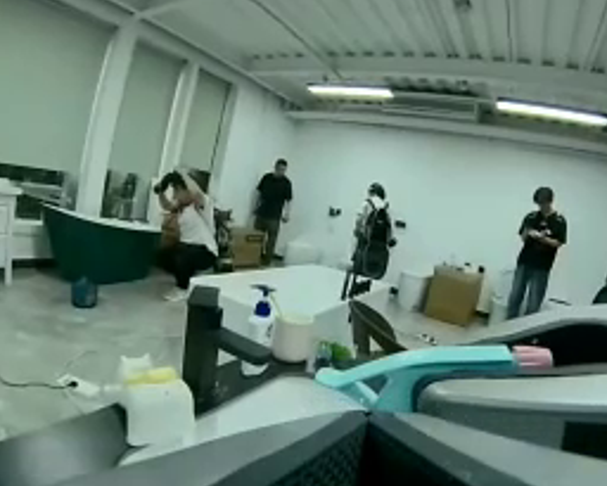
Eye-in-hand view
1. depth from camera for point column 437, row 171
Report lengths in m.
4.32 m.
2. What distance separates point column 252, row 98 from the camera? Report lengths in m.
4.66 m.
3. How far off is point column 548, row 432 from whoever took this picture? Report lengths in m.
0.08 m.
